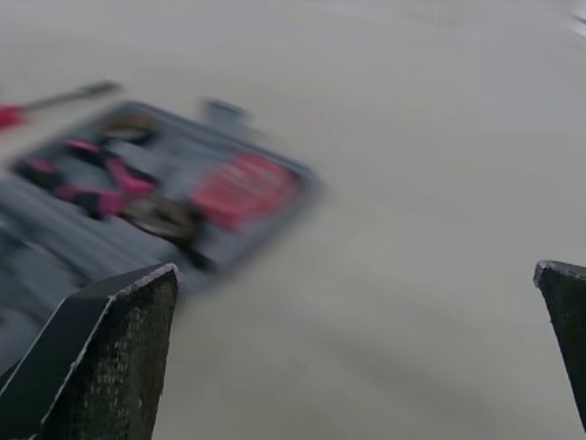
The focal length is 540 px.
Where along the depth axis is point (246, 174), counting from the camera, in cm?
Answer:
34.1 cm
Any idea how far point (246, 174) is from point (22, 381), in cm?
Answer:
28.5 cm
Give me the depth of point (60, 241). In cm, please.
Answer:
31.3 cm
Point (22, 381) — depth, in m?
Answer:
0.060 m
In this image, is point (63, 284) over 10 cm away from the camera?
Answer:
yes
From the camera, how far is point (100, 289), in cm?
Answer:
7.8 cm
